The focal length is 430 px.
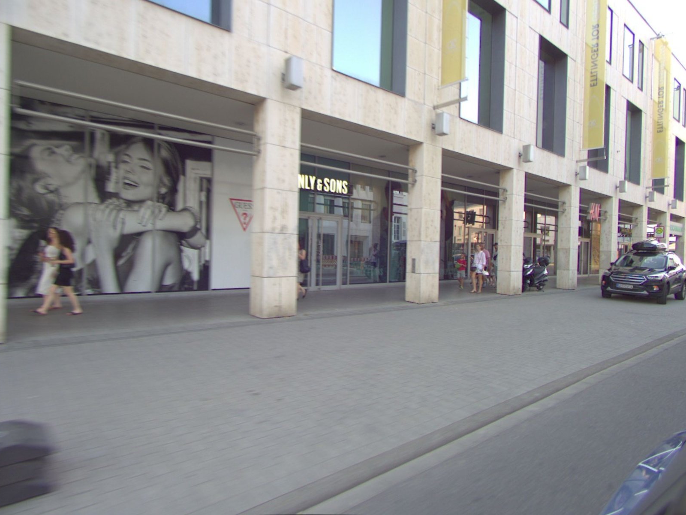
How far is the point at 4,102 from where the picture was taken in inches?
87.0

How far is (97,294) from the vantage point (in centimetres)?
918

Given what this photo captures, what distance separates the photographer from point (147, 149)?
32.3 ft

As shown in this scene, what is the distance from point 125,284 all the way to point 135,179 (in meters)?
2.40

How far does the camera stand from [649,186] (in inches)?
992

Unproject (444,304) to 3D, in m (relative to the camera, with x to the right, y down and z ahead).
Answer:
(2.70, 1.19, 11.65)

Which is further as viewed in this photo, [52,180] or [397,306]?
[397,306]

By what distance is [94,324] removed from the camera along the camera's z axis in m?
6.95

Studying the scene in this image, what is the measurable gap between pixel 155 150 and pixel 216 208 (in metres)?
2.03

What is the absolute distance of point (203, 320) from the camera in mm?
7690

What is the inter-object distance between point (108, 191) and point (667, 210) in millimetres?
32309

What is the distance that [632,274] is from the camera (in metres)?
14.8

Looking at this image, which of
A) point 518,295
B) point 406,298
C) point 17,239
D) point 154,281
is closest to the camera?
point 17,239

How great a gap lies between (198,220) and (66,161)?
3.20 metres

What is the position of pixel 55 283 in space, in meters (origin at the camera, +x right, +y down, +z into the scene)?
(-5.40, 0.47, 7.61)

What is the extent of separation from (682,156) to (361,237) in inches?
1022

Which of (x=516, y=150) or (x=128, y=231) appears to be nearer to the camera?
(x=128, y=231)

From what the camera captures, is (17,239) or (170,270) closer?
(17,239)

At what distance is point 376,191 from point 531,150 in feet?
22.6

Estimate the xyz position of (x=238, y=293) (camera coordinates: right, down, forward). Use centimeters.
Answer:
(-289, 95, 1158)

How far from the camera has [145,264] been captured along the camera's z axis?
9.93 meters

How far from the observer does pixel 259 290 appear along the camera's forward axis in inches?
335

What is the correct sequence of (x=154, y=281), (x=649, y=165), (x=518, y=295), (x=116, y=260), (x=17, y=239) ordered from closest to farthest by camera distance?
(x=17, y=239) < (x=116, y=260) < (x=154, y=281) < (x=518, y=295) < (x=649, y=165)
